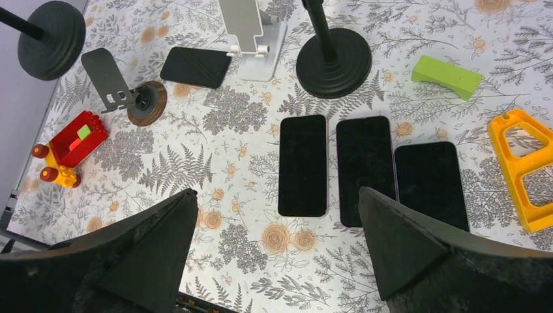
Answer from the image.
Operator: Between the claim that the green block @ (434,71) is further left than the glossy black smartphone @ (304,134) and the claim that the glossy black smartphone @ (304,134) is further left than the green block @ (434,71), which is correct, the second claim or the first claim?
Robot: The second claim
Operator: Suppose the glossy black smartphone @ (304,134) is pushed on its right side, camera view. Does it slide toward the green block @ (434,71)?
Robot: No
Operator: If you pan a magnifier downward starting at the photo's top edge, which of the green block @ (434,71) or the glossy black smartphone @ (304,134) does it pass over first?
Robot: The green block
